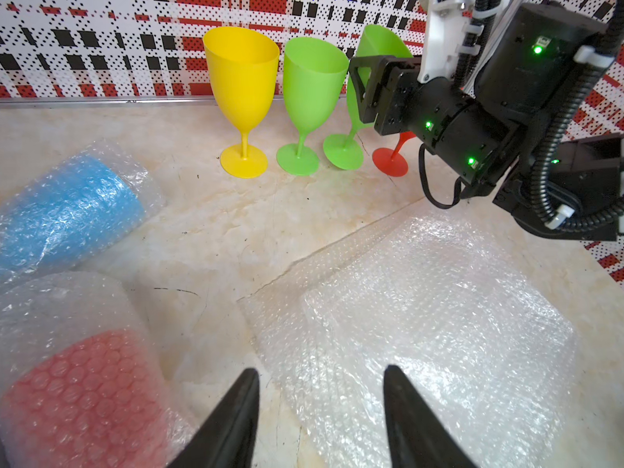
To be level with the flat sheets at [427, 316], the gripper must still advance 7.9in.
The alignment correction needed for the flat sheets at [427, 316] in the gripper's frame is 5.6in right and 6.4in down.
